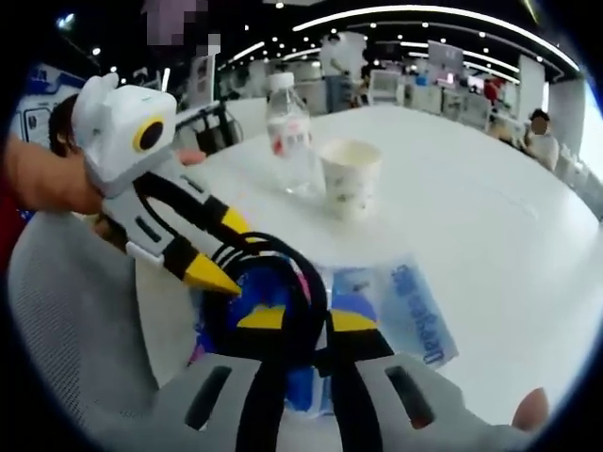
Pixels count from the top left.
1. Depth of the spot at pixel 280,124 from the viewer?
around 0.234 metres
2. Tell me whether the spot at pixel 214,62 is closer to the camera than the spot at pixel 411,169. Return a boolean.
false
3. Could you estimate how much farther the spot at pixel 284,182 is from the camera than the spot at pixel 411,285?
around 0.162 metres
